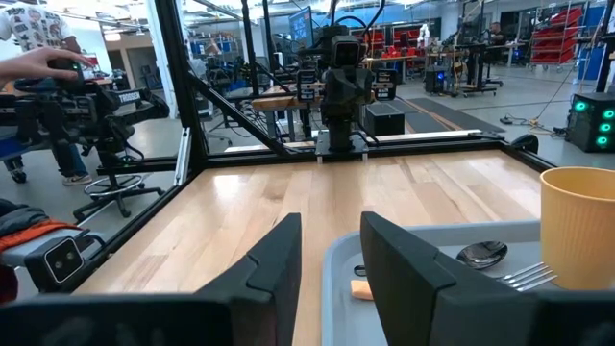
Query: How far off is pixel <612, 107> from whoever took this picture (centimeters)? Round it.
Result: The camera is 283 centimeters from pixel <612, 107>.
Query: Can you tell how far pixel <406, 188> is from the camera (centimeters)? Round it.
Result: About 57 centimeters from the camera.
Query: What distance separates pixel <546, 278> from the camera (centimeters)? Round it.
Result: Its depth is about 32 centimeters.
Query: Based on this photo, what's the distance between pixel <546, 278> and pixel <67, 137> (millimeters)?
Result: Straight line: 898 millimeters.
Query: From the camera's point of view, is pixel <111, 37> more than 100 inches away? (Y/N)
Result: Y
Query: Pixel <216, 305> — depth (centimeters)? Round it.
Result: Roughly 3 centimeters.
